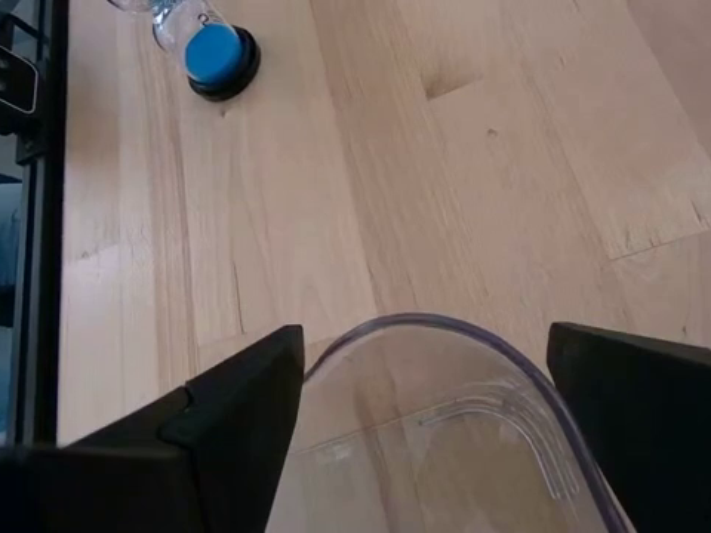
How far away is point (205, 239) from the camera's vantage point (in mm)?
258

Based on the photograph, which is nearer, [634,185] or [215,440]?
[215,440]

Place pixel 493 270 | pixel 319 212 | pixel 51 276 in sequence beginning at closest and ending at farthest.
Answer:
pixel 493 270 → pixel 319 212 → pixel 51 276

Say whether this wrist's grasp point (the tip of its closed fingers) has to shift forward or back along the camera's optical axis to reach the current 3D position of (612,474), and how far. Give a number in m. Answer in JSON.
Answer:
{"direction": "back", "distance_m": 0.027}

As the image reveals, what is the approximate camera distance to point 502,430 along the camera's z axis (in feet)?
0.58

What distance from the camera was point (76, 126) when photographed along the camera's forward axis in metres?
0.33

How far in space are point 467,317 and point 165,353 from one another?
0.15 metres

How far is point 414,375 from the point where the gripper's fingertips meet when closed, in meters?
0.09

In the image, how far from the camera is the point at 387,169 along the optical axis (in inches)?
8.90

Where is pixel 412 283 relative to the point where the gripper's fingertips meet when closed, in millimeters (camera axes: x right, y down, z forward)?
(7, -11, 98)

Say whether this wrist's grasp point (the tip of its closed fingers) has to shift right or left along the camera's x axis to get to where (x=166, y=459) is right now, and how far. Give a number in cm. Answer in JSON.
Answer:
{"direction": "left", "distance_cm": 3.9}

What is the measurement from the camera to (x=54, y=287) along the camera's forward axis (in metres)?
0.30

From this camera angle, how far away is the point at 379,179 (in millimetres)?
226

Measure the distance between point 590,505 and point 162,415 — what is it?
154mm

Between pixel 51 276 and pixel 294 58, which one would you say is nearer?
pixel 294 58

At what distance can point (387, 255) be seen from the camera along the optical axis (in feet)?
0.70

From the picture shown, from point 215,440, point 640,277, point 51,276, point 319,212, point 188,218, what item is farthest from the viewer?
point 51,276

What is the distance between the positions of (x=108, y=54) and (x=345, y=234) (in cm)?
23.7

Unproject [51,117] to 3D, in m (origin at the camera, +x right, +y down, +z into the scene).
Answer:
(-0.203, -0.100, 0.334)

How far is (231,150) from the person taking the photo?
26.8 cm

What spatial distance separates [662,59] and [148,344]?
27.2cm

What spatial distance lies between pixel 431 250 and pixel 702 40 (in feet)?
0.46

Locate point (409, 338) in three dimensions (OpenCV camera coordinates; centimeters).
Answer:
(2.3, 3.0, 20.0)

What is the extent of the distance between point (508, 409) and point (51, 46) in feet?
1.30

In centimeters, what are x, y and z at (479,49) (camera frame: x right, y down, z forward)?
(5.9, -10.3, 22.5)

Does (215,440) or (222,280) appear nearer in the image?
(215,440)

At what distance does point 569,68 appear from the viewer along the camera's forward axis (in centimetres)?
20.4
